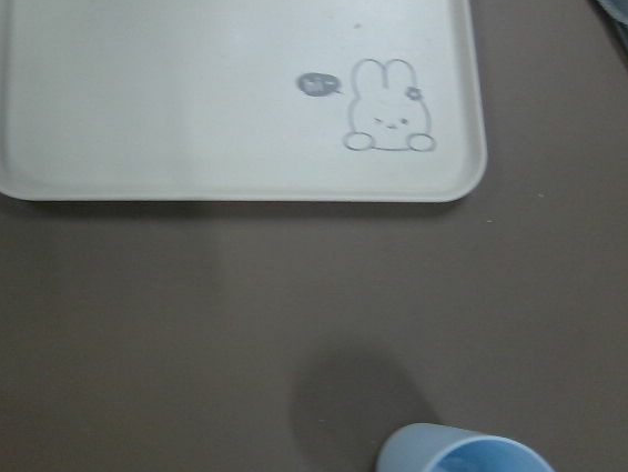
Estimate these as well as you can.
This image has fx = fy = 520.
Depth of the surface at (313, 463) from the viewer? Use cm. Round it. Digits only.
30
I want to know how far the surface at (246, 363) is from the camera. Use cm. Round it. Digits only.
30
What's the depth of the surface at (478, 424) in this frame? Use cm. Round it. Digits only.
32
